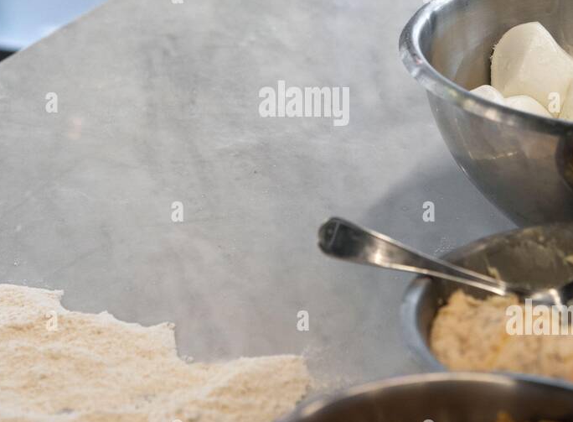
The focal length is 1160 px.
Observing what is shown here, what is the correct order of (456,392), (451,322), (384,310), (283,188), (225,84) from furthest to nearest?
(225,84) → (283,188) → (384,310) → (451,322) → (456,392)

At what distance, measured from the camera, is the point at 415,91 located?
1348mm

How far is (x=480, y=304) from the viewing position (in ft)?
2.75

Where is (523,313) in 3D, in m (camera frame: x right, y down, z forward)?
(0.17, 0.07, 0.82)

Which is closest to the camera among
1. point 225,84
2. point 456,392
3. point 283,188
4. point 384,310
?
point 456,392

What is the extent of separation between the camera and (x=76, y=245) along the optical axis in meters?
1.08

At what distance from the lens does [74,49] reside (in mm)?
1464

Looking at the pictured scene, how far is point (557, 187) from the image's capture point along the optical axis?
890 mm

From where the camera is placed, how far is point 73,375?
91cm

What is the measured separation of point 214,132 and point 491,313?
1.69 ft

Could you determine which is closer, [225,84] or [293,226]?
[293,226]

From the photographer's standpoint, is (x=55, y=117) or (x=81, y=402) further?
(x=55, y=117)

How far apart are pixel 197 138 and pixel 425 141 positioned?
245 millimetres

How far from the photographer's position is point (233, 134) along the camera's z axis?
1.26 metres

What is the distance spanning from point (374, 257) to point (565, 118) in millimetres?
243

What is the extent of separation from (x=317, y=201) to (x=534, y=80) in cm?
24

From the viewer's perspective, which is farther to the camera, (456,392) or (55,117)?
(55,117)

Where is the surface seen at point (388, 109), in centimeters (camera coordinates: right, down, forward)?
(12, -11, 131)

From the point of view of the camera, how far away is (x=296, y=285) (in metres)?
1.01

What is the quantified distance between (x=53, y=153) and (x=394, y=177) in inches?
14.3

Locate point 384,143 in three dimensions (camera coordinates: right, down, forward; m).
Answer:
(0.10, -0.07, 1.23)

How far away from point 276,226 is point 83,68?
44 centimetres

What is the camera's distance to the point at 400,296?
99 centimetres
